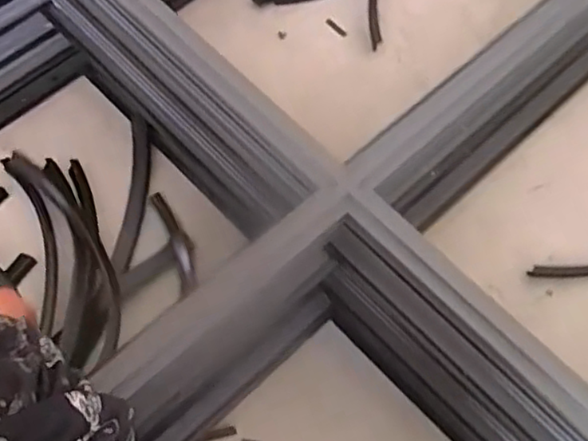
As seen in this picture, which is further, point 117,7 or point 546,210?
point 546,210

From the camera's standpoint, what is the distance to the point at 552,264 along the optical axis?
3.146 feet

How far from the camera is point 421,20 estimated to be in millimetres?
1129

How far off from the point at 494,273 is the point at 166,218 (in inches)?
18.73

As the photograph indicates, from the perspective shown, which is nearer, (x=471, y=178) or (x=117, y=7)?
(x=117, y=7)

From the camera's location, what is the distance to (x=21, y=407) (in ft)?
1.225

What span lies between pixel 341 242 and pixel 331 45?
55.2 centimetres

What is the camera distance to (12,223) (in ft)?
3.046

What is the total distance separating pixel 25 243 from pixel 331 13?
25.38 inches

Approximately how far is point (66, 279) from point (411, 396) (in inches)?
19.10

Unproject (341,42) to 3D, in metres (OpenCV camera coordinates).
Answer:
(0.079, -0.307, 1.115)

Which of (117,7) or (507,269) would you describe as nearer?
(117,7)

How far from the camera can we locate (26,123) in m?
1.018

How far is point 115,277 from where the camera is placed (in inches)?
34.86

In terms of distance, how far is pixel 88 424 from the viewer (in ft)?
1.300

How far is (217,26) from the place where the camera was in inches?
44.09

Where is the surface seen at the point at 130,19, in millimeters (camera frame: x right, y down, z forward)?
(-207, -253, 793)

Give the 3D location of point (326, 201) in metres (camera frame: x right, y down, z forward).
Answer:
(0.031, -0.019, 0.636)

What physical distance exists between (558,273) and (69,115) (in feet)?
2.608

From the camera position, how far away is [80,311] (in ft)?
2.798
